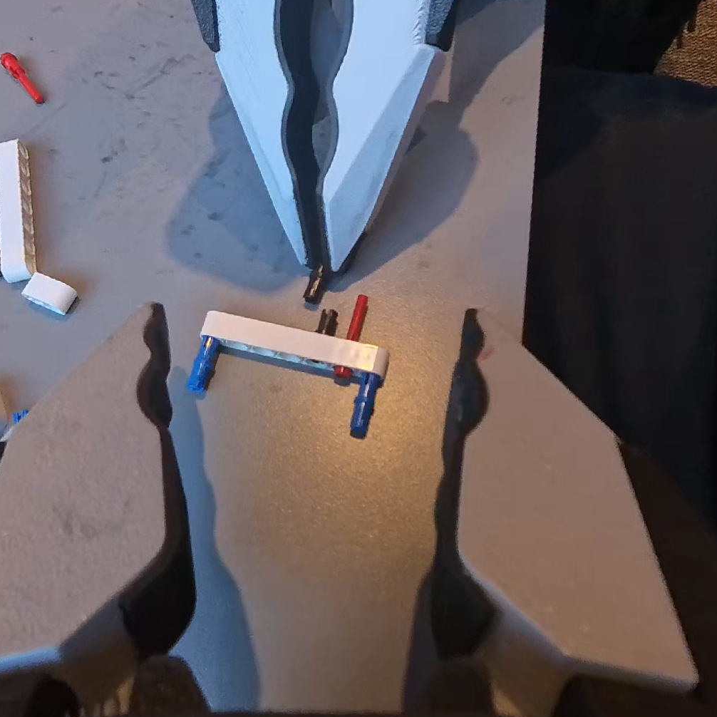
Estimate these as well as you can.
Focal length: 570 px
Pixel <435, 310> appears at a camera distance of 0.175 metres.
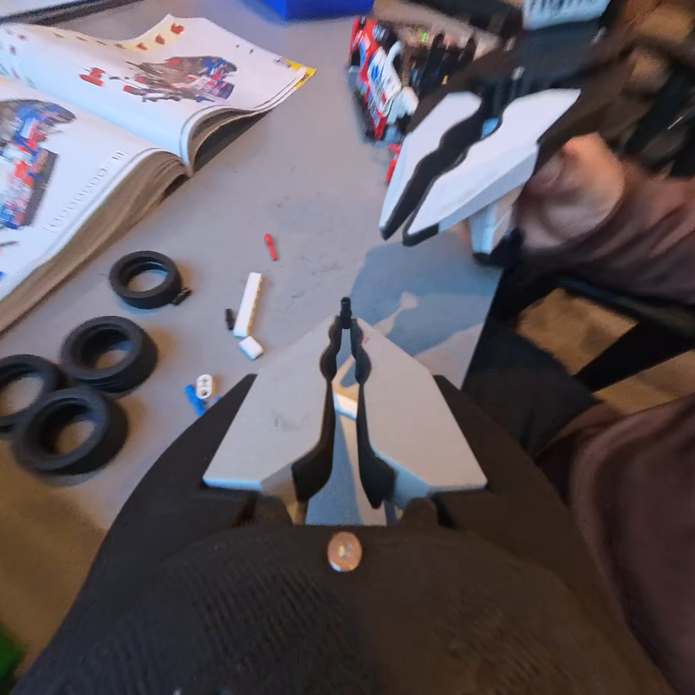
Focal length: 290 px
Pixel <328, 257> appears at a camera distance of 0.253 metres.
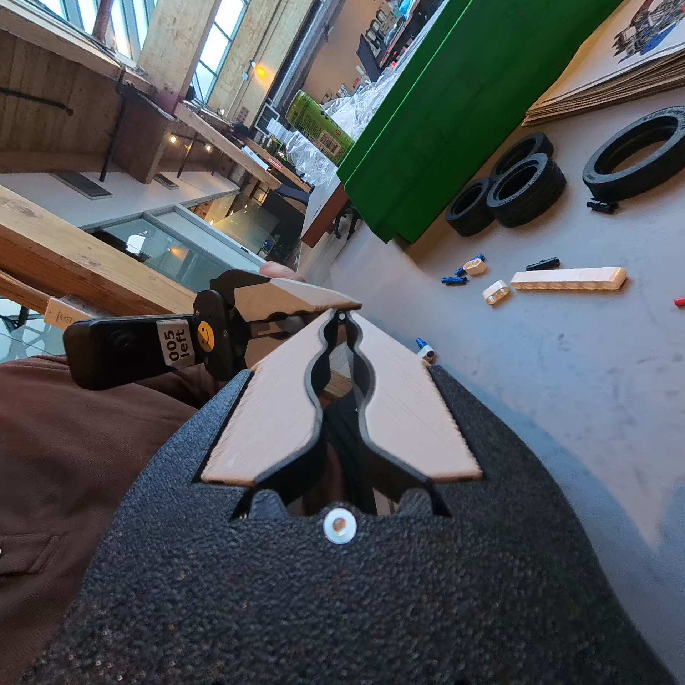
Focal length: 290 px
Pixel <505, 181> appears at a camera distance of 0.212 metres.
